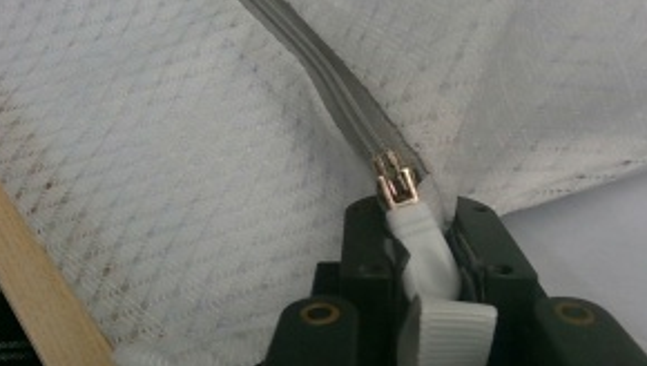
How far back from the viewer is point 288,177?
15.0cm

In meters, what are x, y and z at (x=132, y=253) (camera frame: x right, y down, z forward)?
(-0.049, 0.019, 0.131)

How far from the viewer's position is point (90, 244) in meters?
0.132

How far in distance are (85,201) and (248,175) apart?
45mm

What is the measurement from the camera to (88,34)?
0.174m

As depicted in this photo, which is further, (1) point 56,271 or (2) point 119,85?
(2) point 119,85

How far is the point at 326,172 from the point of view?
148mm

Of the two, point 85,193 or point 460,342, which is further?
point 85,193

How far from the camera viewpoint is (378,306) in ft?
0.252

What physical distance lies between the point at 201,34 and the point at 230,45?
0.036ft

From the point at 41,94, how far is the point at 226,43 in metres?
0.060

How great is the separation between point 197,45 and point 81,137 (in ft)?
0.156

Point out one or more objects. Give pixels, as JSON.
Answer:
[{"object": "slider", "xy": [400, 179]}]

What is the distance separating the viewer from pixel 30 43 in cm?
17.4

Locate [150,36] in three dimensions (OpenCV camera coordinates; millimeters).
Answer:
(-58, -49, 173)

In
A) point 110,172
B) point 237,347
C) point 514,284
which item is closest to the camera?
point 514,284

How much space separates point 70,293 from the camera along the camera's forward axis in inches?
5.15

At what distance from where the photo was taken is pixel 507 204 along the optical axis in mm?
136
